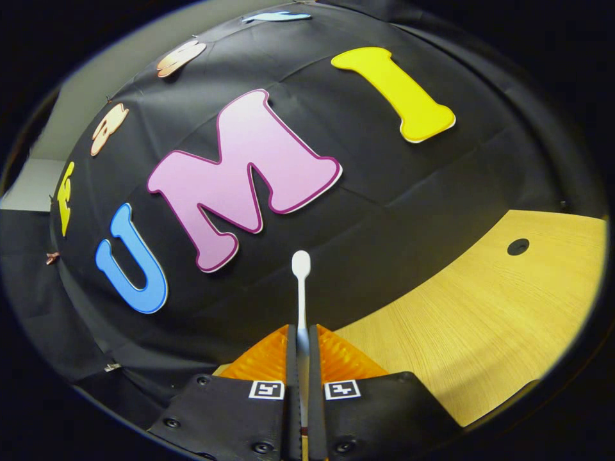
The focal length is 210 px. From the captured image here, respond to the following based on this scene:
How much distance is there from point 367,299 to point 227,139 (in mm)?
473

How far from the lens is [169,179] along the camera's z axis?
365mm

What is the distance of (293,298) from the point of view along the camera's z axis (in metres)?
0.419

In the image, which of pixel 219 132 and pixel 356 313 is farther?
pixel 356 313

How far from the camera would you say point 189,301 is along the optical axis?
0.436m

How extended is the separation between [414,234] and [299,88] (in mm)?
397

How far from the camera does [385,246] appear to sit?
1.223 feet

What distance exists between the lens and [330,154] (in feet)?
1.123

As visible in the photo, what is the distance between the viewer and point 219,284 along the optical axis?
1.364ft

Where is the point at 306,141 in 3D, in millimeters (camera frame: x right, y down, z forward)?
(0, -183, 341)

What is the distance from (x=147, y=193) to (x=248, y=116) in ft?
1.012

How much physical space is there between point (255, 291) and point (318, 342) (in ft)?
1.116

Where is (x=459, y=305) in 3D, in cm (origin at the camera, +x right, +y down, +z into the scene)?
(26.1, 14.0, 25.7)

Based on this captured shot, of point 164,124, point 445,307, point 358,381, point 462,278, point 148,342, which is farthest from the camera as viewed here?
point 148,342

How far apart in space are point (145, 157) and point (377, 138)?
1.720 feet

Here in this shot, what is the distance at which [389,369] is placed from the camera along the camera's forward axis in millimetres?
233

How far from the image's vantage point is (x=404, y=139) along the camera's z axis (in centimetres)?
32.2

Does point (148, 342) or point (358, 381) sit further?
point (148, 342)

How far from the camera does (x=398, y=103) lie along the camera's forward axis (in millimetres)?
301

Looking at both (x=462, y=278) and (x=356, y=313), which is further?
(x=356, y=313)

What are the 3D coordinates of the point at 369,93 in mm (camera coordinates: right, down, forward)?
(124, -306, 305)

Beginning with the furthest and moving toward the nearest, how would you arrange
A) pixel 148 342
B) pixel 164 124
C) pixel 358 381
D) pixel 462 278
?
pixel 148 342 > pixel 164 124 > pixel 462 278 > pixel 358 381

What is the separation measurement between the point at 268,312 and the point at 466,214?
1.649 ft
